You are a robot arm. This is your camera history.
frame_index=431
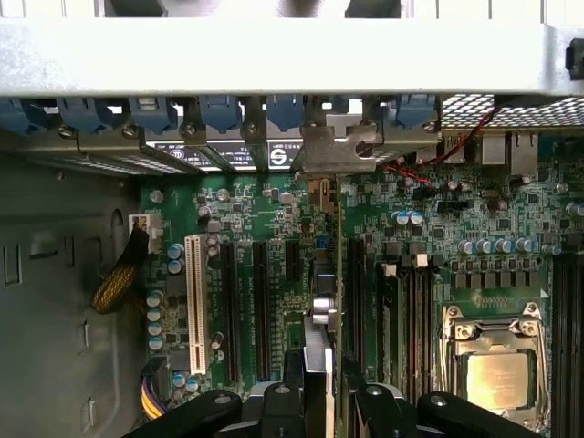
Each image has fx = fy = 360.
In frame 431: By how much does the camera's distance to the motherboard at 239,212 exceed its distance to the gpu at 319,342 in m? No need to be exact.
about 0.10 meters
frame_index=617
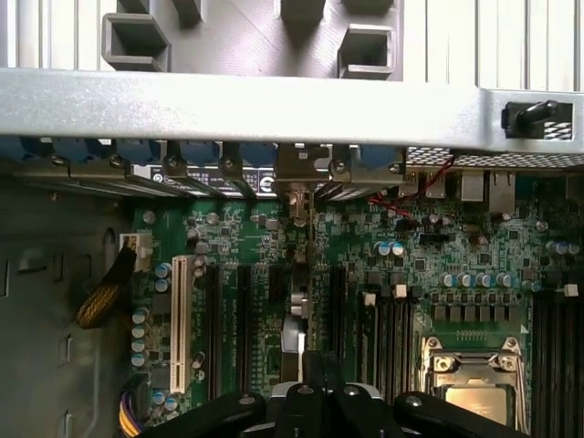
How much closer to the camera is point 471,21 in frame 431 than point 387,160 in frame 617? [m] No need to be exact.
0.04 meters
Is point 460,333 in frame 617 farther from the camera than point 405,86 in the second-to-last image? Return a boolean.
true
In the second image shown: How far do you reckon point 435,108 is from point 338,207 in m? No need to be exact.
about 0.15 meters
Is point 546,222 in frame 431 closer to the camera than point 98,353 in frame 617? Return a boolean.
false
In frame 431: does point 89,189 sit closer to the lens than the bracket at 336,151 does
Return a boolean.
false
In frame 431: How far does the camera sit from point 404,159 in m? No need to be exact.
about 0.22 meters
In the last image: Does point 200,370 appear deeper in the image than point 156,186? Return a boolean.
true
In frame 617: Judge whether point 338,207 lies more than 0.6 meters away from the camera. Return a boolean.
false
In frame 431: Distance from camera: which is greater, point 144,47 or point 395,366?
point 395,366
